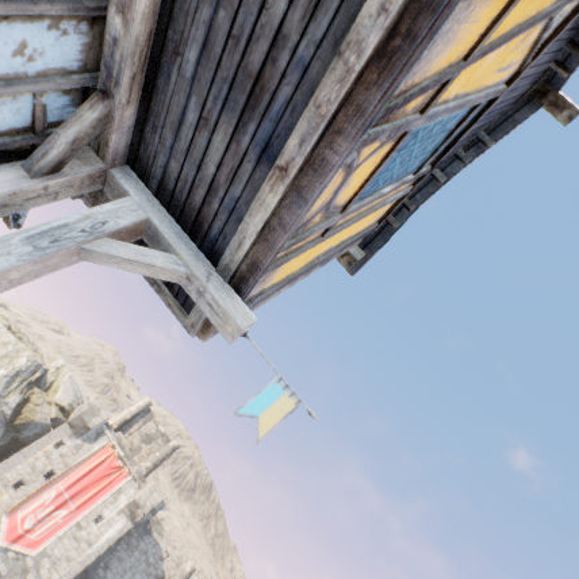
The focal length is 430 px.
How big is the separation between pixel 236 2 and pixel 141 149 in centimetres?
148

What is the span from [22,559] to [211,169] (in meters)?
33.3

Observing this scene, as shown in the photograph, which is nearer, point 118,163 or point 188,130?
point 188,130

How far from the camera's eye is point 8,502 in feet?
86.0

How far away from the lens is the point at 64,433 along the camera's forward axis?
97.5 ft

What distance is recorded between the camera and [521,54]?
3.95m

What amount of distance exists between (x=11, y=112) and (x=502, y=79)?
4122 mm

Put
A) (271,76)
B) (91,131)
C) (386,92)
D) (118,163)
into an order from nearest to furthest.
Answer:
(386,92) < (271,76) < (91,131) < (118,163)

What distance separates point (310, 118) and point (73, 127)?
189cm

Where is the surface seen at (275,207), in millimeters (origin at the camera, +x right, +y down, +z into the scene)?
(-110, -534, 2873)

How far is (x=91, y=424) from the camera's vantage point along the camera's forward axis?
30.6 meters

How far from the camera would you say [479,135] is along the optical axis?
6602 mm

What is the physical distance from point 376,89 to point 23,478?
33996mm

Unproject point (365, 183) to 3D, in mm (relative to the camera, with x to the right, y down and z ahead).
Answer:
(585, -840, 3571)

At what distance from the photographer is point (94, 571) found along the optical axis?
2977 centimetres

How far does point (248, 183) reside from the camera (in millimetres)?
2959

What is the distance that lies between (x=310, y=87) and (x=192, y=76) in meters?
0.95

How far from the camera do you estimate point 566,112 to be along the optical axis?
6685 mm

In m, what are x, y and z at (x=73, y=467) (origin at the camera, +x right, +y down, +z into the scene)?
(-15.59, 12.80, 29.15)

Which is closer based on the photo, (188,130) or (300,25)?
(300,25)

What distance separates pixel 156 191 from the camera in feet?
11.9

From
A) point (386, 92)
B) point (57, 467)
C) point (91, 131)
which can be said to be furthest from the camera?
point (57, 467)

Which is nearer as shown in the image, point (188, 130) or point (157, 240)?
point (188, 130)
